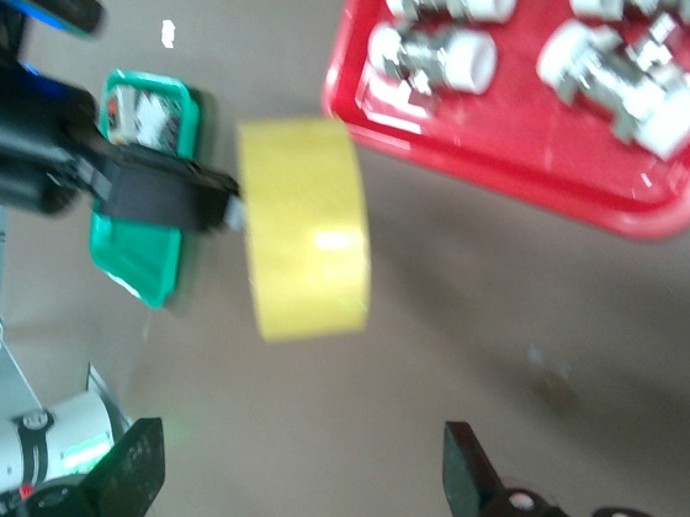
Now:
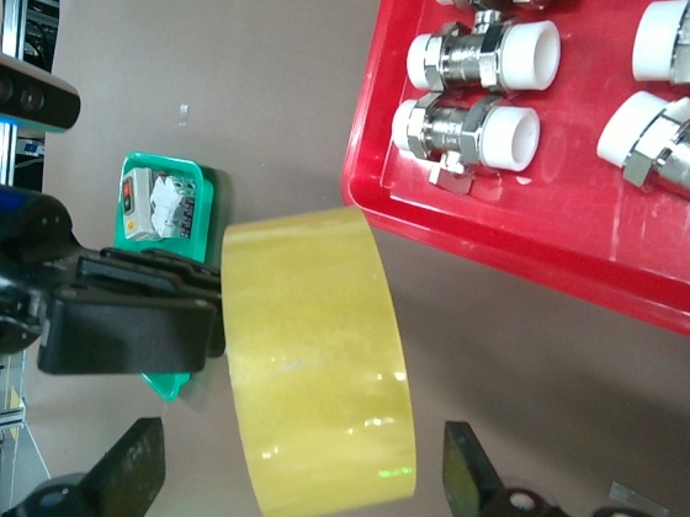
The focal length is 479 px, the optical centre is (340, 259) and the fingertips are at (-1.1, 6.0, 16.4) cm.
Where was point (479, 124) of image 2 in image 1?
[446, 50]
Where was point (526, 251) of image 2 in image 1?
[479, 162]
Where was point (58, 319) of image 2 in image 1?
[117, 179]
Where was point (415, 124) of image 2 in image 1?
[392, 49]
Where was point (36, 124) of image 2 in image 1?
[68, 26]
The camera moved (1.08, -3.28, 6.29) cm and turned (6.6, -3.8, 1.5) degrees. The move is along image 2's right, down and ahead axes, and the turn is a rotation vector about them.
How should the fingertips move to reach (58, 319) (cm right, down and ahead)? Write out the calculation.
Same point in image 1: (117, 179)
Lens distortion: small
Corrected for the turn = (117, 179) rotated by (-6.6, 3.8, -1.5) degrees = (156, 242)
Disparity in x = 156 − 58 = 98 px
Pixels from centre = 156 − 340 = -184 px
Depth = (focal length × move right − pixels from centre × move ahead) / disparity = (479 × 1.08 − (-184) × 6.29) / 98 = (517.32 − (-1157.36)) / 98 = 1674.68 / 98 = 17.1 cm
Right of the camera = (x − centre x) × depth / focal length = (58 − 340) × 17.1 / 479 = -10.1 cm
Down from the camera = (y − centre y) × depth / focal length = (319 − 259) × 17.1 / 479 = 2.1 cm
From the fingertips = (right, down, depth) − fingertips = (-10.1, 2.1, 17.1) − (-1.1, 6.0, 16.4) = (-9.0, -3.9, 0.7) cm
Would closing now pinch that exact spot? no
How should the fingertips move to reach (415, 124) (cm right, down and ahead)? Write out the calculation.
Same point in image 1: (392, 49)
Lens distortion: small, but there's too little parallax to triangulate reliably
Depth ≈ 35.0 cm
Right of the camera = (x − centre x) × depth / focal length = (415 − 340) × 35.0 / 479 = 5.5 cm
Down from the camera = (y − centre y) × depth / focal length = (124 − 259) × 35.0 / 479 = -9.9 cm
From the fingertips = (right, down, depth) − fingertips = (5.5, -9.9, 35.0) − (-1.1, 6.0, 16.4) = (6.6, -15.9, 18.6) cm
Would closing now pinch that exact spot? no
